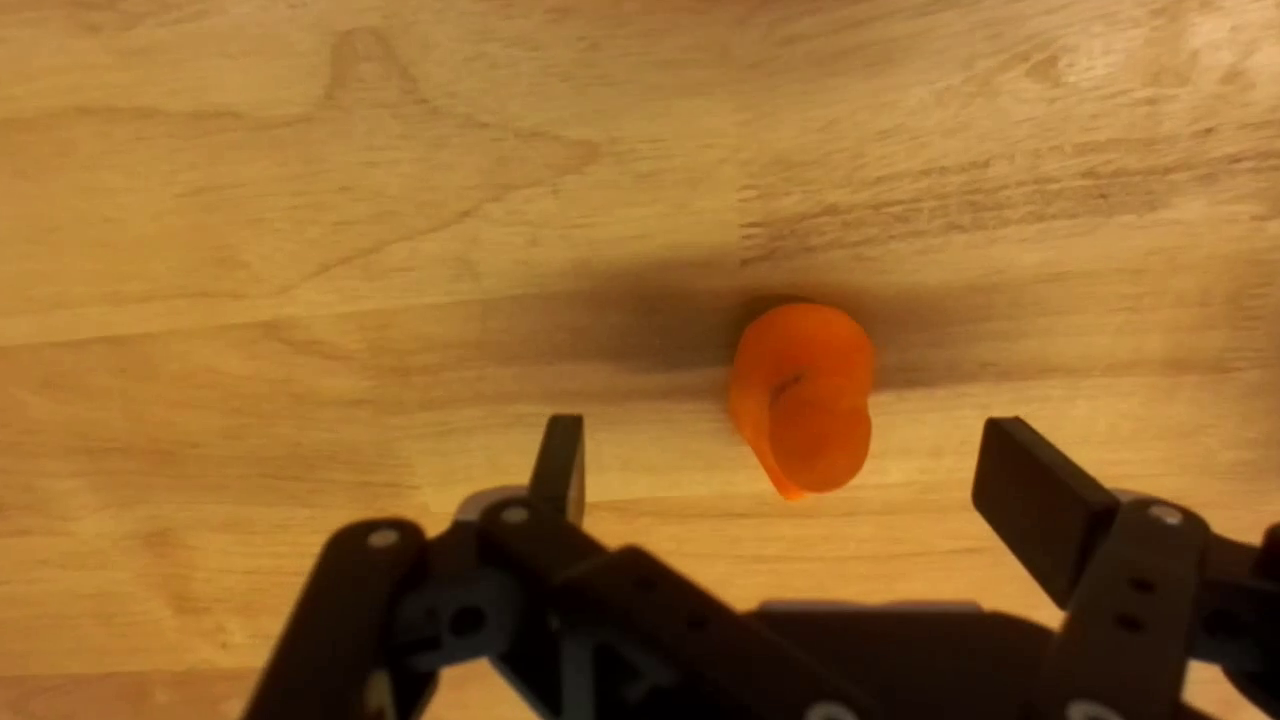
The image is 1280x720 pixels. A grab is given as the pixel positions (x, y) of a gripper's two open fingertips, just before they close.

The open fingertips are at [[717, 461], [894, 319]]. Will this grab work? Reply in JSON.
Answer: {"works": true}

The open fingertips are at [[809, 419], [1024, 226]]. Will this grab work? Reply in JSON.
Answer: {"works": false, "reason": "finger_hits_object"}

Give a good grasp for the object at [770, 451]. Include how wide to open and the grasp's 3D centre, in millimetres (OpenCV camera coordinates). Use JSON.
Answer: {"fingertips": [[695, 480], [908, 283]], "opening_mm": 77, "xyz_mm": [38, 7, 188]}

